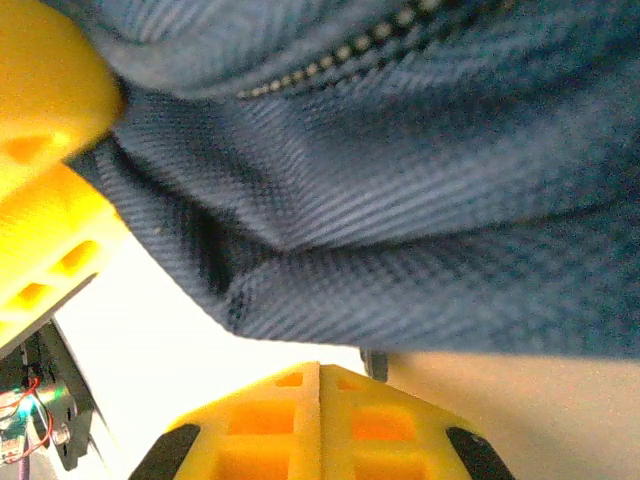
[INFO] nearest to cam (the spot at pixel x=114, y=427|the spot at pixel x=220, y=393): spot at pixel x=220, y=393
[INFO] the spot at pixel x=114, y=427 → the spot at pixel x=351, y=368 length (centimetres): 19.0
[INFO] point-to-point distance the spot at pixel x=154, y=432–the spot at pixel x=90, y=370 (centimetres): 8.3
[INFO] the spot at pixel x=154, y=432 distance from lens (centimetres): 18.7
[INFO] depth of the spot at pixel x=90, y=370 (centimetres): 24.0
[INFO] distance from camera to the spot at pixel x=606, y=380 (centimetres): 6.6
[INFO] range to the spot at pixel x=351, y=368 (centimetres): 10.0
